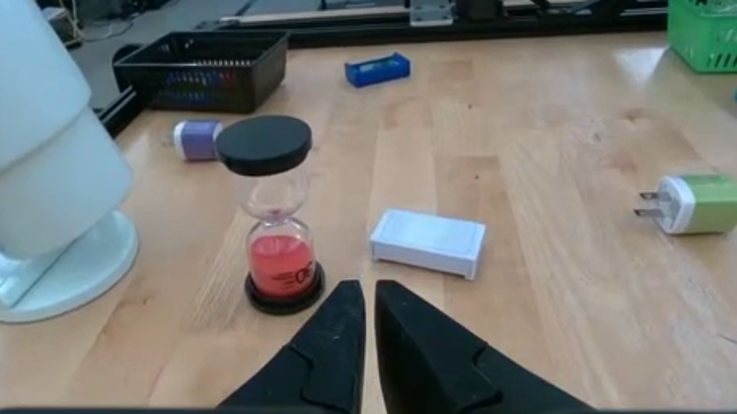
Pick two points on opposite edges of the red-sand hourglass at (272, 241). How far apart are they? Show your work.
Actual size ~ 10.5 cm
Opposite edges: (261, 117), (279, 313)
Apparent size = sqrt((279 - 261)**2 + (313 - 117)**2) = 197 px
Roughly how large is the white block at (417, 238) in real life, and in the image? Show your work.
Actual size ~ 6.0 cm
Opposite edges: (375, 230), (480, 252)
Apparent size = sqrt((480 - 375)**2 + (252 - 230)**2) = 107 px
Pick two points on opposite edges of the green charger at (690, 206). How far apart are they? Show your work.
Actual size ~ 3.4 cm
Opposite edges: (690, 175), (690, 234)
Apparent size = 234 - 175 = 59 px
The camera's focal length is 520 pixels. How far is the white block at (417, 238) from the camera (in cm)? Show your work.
Depth = focal length * actual size / apparent size = 520 * 6.0 / 107 = 29.2 cm
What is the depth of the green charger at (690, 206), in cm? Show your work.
Depth = focal length * actual size / apparent size = 520 * 3.4 / 59 = 30.0 cm
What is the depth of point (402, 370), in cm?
8.3
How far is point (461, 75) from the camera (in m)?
0.53
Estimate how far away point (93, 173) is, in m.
0.29
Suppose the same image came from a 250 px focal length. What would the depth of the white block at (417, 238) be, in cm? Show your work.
Depth = focal length * actual size / apparent size = 250 * 6.0 / 107 = 14.0 cm
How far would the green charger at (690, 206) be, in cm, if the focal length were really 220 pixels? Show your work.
Depth = focal length * actual size / apparent size = 220 * 3.4 / 59 = 12.7 cm
